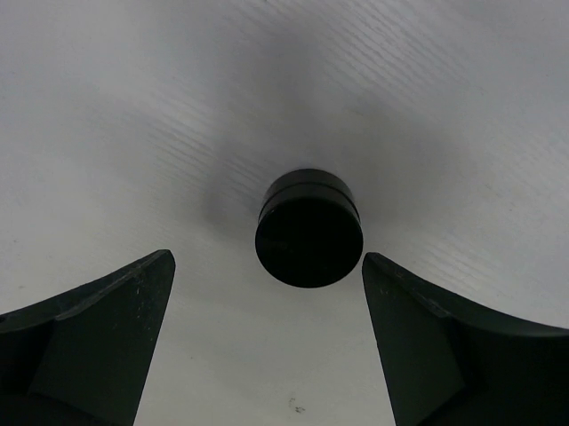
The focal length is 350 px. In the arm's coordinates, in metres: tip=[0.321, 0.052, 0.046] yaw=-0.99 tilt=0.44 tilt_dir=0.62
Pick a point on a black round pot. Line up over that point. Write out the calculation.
Black round pot: pixel (308, 239)
Spot straight below the gripper: (268, 258)
Gap right in the image ≈ 0.017 m
Gap up in the image ≈ 0.010 m
Image right, in the arm's axes = (cos(yaw), sin(yaw)) = (cos(-0.99), sin(-0.99)) = (0.549, -0.836)
Image up, in the arm's axes = (-sin(yaw), cos(yaw)) = (0.836, 0.549)
Move = gap right * image right + gap up * image up = 0.017 * (0.549, -0.836) + 0.010 * (0.836, 0.549) = (0.018, -0.009) m
New position = tip + move = (0.321, 0.052) + (0.018, -0.009) = (0.339, 0.043) m
Distance to move = sqrt(0.018^2 + (-0.009)^2) = 0.02012 m
Lined up to begin with (within 0.02 m)? 0.02012 >= 0.02, so no
